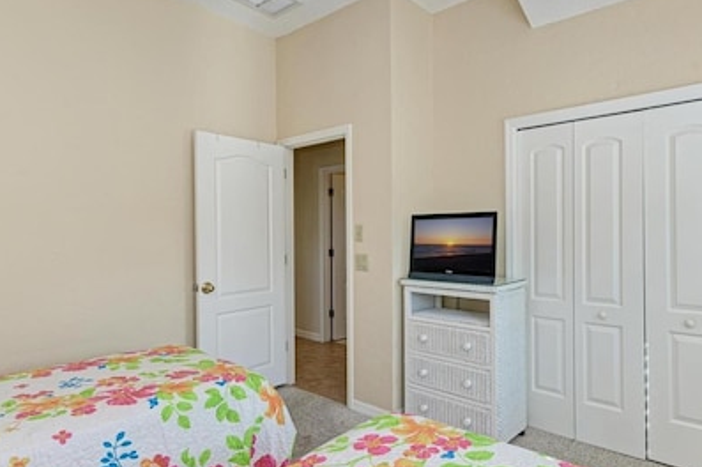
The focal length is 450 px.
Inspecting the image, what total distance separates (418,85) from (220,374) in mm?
2261

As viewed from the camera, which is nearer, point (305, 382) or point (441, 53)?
point (441, 53)

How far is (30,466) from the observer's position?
1434mm

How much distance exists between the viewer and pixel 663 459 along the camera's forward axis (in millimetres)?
2271

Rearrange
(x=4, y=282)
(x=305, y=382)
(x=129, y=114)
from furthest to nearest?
(x=305, y=382) > (x=129, y=114) > (x=4, y=282)

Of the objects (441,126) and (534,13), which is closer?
(534,13)

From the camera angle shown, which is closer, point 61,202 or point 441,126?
point 61,202

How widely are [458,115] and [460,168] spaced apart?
373mm

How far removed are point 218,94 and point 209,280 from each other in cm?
134

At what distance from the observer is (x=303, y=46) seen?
3518 mm

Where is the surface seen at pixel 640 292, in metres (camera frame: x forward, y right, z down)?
(2.34, 1.58, 0.32)

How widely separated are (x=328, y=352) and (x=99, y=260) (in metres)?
2.60

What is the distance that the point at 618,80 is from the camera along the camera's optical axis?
2409 millimetres

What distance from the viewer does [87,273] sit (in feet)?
9.10

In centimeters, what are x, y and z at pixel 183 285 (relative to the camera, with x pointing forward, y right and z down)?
(318, -111, 35)

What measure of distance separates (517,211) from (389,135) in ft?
3.15

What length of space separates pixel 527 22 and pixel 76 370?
3.09 meters

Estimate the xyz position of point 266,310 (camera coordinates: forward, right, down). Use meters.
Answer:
(3.54, -0.63, 0.58)

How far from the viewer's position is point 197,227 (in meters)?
3.17

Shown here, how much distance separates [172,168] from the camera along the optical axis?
314cm

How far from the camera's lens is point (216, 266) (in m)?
3.25

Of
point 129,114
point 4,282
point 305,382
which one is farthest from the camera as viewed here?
point 305,382

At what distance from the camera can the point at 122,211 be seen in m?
2.93
